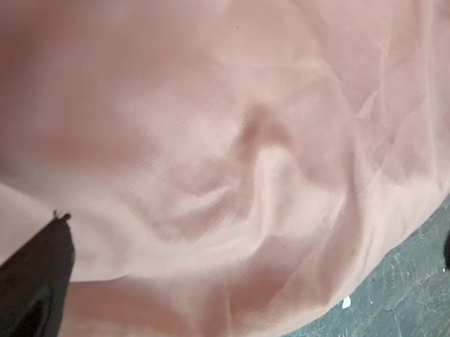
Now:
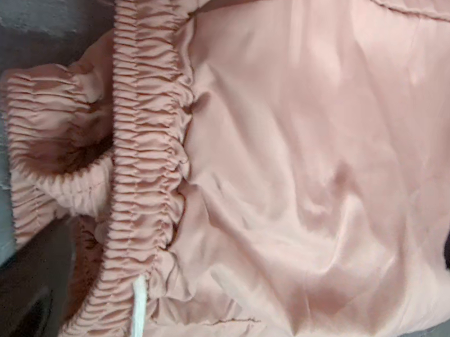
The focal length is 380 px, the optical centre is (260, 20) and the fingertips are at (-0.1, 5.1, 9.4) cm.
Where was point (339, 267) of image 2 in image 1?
[274, 234]
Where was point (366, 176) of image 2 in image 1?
[292, 109]
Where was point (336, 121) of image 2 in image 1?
[233, 57]
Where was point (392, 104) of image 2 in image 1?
out of view
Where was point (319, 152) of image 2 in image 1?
[201, 118]
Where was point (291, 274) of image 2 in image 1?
[204, 276]
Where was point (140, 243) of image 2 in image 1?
out of view
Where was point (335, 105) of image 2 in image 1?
[226, 36]
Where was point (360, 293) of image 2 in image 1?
[306, 257]
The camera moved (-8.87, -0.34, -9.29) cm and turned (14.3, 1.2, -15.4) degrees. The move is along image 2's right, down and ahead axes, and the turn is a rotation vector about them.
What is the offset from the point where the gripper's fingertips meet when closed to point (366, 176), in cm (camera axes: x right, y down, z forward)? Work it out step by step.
In image 1: (292, 109)
Lens distortion: small
Without the rotation = (292, 109) rotated by (-14.3, -1.2, 15.4) degrees = (246, 221)
Disparity in x = 246 - 366 = -120 px
Pixels from centre = 246 - 260 = -14 px
Depth = (focal length · move right - pixels from centre · move ahead) / disparity = (380 · (-8.87) - (-14) · (-9.29)) / (-120) = (-3370.6 - 130.06) / (-120) = -3500.66 / (-120) = 29.2 cm
Right of the camera ≈ 8.2 cm
Down from the camera ≈ 11.2 cm
From the fingertips = (right, down, depth) - fingertips = (8.2, 11.2, 29.2) - (-0.1, 5.1, 9.4) = (8.3, 6.1, 19.8) cm
Between the fingers? no
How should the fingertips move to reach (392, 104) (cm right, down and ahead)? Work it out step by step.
In image 1: out of view, so can't triangulate
Depth by eye ≈ 33.0 cm
Right of the camera ≈ 11.5 cm
Down from the camera ≈ 6.8 cm
From the fingertips = (right, down, depth) - fingertips = (11.5, 6.8, 33.0) - (-0.1, 5.1, 9.4) = (11.6, 1.7, 23.6) cm
Between the fingers? no
